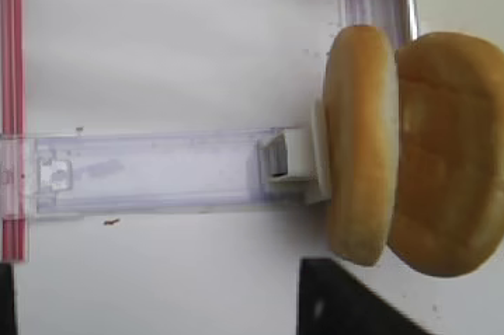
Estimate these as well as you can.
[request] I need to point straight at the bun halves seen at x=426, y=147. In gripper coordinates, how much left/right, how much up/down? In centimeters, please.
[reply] right: 10.4 cm and down: 2.4 cm
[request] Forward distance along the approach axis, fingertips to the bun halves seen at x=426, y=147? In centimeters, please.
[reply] 14.0 cm
